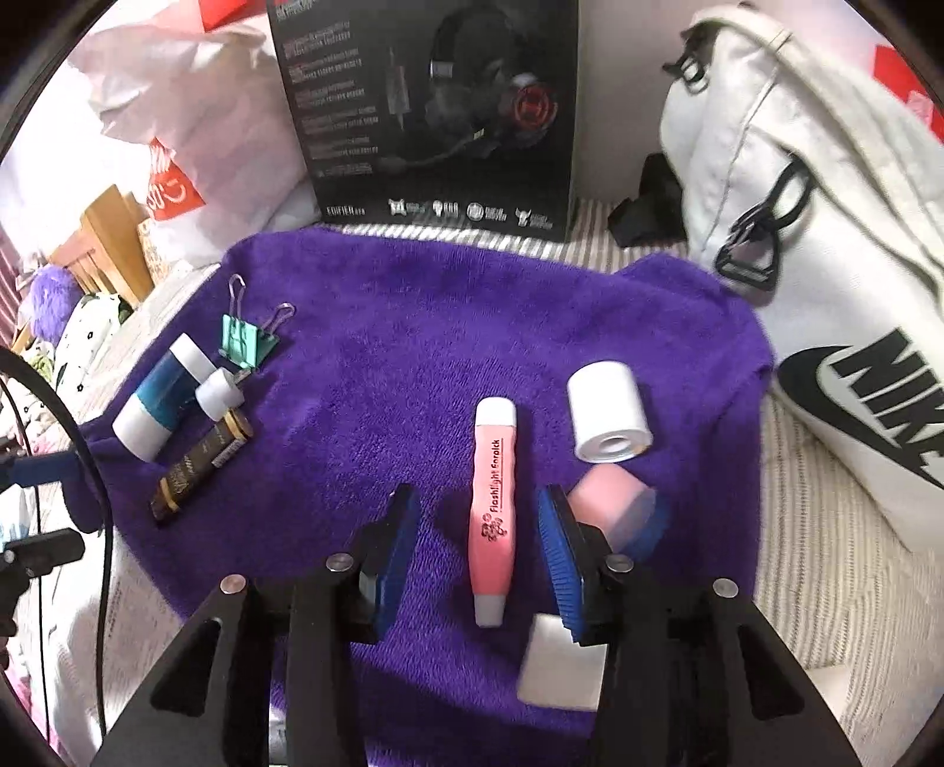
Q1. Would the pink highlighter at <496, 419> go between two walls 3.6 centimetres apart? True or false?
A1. true

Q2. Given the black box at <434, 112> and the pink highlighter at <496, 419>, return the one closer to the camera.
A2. pink highlighter

